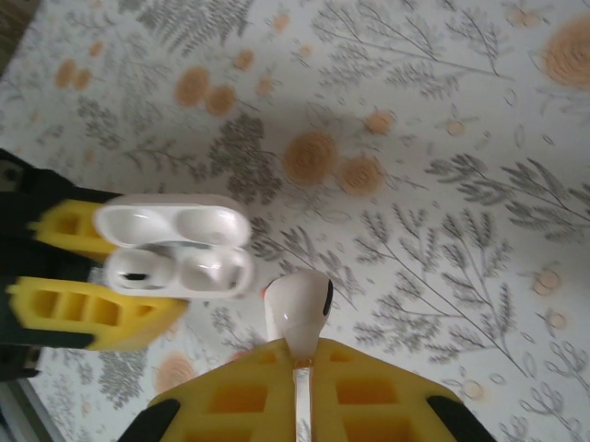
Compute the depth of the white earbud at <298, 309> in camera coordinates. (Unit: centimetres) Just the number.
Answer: 8.4
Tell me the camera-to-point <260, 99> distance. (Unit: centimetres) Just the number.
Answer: 28.9
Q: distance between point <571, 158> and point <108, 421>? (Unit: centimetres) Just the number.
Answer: 37.2
